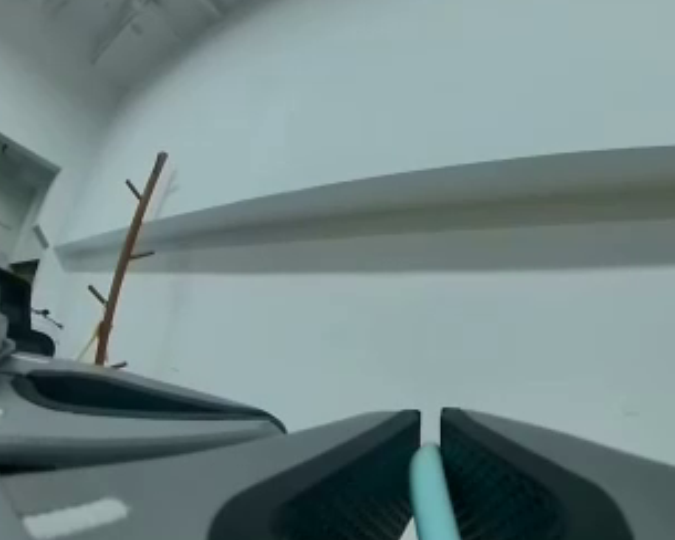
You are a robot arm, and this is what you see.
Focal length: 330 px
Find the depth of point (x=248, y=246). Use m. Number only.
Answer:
1.097
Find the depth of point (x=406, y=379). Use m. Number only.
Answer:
0.642
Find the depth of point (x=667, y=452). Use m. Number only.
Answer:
0.321
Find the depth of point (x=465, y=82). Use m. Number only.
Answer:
0.602
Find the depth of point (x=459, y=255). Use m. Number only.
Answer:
0.656
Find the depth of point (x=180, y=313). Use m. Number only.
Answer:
1.228
